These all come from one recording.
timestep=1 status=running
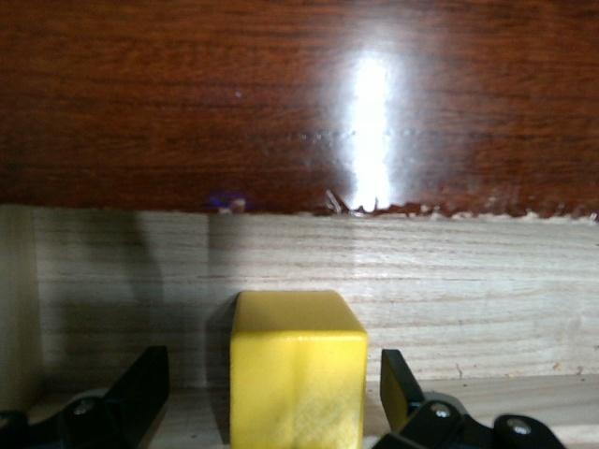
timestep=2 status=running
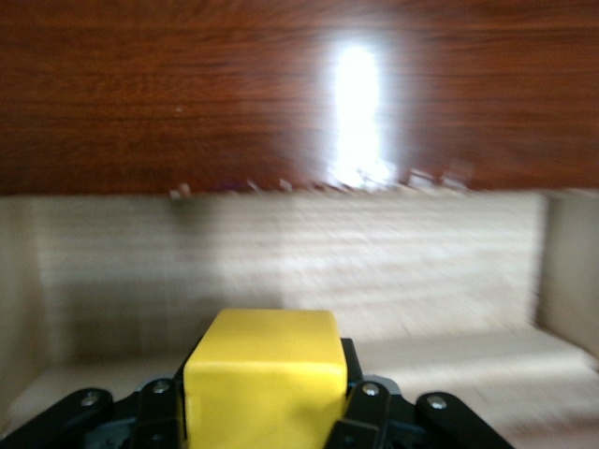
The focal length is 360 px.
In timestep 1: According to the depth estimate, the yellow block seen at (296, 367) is 12.6 centimeters from the camera.
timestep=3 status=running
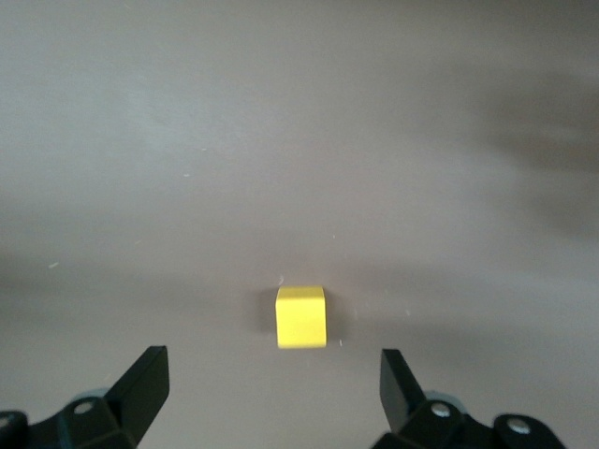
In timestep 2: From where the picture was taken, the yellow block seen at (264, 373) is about 11.2 centimeters away.
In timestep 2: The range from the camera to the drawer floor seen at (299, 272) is 20.7 centimeters.
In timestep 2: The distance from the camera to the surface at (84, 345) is 19.7 centimeters.
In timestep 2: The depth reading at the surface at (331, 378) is 11.3 centimeters.
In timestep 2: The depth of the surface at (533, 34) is 11.7 centimeters.
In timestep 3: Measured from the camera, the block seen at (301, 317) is 36.9 centimeters away.
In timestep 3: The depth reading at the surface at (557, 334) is 40.7 centimeters.
